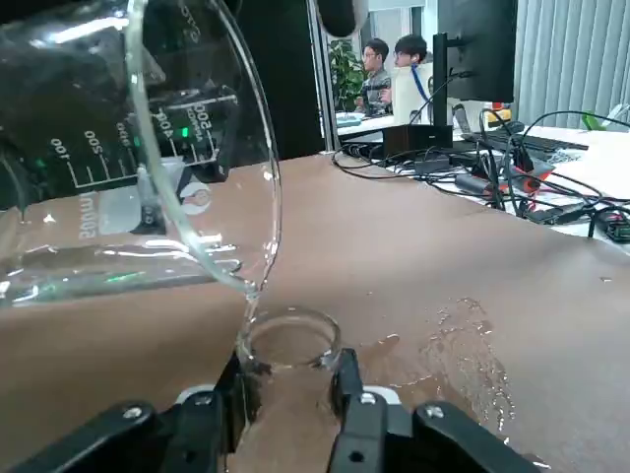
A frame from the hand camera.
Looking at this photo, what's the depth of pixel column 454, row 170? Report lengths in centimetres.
Maybe 88.7 centimetres.
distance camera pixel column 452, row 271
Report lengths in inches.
Looks like 17.9 inches.
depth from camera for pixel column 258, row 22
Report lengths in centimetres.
About 118.9 centimetres from the camera.
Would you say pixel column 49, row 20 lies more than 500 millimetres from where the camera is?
No
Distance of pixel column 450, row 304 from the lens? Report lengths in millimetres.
It's about 391 millimetres away.
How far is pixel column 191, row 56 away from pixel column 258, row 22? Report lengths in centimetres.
I'd say 109.0 centimetres.
